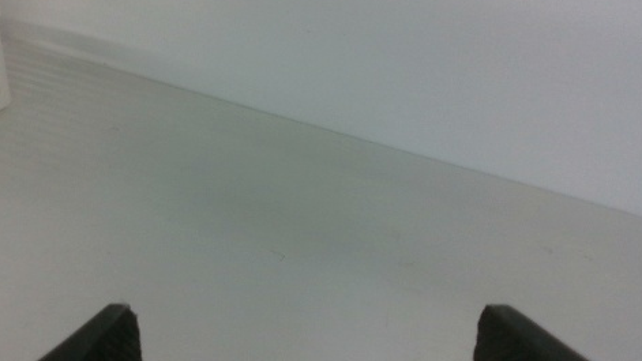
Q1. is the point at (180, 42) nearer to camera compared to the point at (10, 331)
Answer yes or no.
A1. No.

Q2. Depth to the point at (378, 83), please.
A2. 0.643 meters.

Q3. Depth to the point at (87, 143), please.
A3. 0.638 meters.

